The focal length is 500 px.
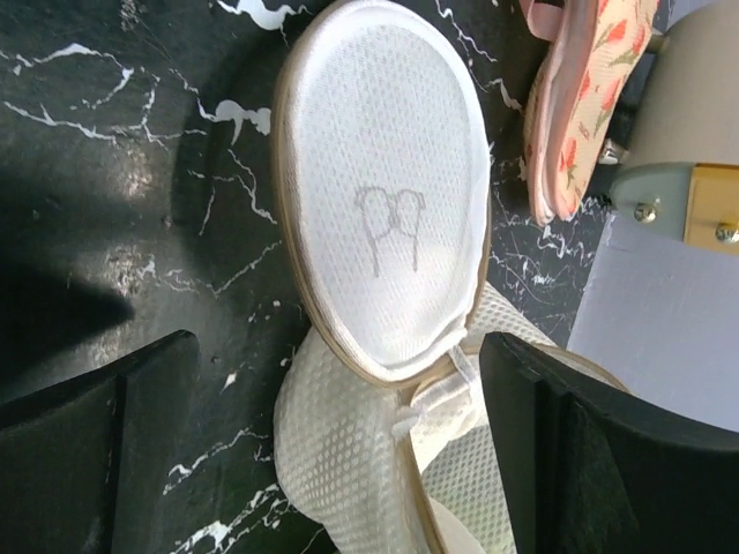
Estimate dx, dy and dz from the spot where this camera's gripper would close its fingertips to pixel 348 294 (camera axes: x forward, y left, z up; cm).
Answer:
(4.1, -0.1, 1.2)

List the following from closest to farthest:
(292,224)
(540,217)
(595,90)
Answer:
(292,224), (540,217), (595,90)

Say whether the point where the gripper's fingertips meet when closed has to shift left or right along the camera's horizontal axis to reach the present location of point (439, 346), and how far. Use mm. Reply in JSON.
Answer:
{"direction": "right", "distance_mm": 42}

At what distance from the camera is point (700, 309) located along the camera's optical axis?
25.03 inches

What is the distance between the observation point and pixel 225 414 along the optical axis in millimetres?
195

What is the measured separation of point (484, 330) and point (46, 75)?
21.5cm

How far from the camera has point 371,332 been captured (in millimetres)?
200

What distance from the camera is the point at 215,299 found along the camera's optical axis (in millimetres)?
176

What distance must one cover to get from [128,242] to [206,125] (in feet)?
0.14

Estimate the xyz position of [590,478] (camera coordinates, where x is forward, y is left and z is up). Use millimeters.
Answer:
(80, -36, -33)

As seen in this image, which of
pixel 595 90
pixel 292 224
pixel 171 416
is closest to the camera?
pixel 171 416

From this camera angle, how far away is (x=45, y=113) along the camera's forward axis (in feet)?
0.39

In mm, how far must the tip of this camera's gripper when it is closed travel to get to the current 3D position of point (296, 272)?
24

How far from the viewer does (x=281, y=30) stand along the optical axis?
0.546ft

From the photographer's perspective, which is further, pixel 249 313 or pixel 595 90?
pixel 595 90

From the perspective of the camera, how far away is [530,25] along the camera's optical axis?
0.28 m

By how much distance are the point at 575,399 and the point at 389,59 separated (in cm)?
16.1

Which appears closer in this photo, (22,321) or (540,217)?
(22,321)

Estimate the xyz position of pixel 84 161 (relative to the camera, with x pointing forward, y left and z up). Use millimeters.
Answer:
(128, 74, 30)

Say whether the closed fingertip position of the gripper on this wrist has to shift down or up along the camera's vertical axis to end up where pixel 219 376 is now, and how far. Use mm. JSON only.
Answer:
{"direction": "down", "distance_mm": 19}

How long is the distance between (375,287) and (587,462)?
13.3cm

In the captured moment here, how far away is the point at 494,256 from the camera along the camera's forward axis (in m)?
0.38

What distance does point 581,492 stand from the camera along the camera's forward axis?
8.3cm

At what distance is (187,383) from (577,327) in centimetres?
66.4

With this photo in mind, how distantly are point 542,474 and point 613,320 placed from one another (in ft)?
2.17

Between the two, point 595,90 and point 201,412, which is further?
point 595,90

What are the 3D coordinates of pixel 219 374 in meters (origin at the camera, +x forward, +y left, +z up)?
(0.187, 0.056, -0.037)
